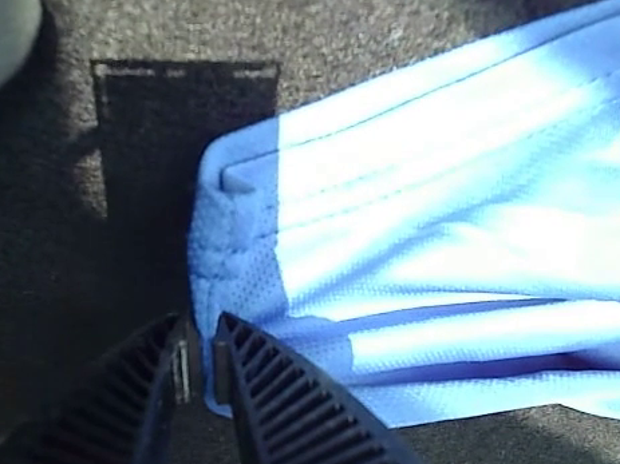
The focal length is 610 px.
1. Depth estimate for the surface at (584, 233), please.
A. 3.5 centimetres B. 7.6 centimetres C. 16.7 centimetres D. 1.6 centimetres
C.
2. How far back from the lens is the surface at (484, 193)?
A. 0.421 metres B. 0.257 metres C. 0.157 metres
C.
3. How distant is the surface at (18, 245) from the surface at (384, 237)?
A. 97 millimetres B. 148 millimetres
A.
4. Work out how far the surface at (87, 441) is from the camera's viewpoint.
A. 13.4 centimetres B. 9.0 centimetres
B.
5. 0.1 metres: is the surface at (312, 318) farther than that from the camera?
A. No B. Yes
B.
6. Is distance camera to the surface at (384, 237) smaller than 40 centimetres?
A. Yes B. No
A.
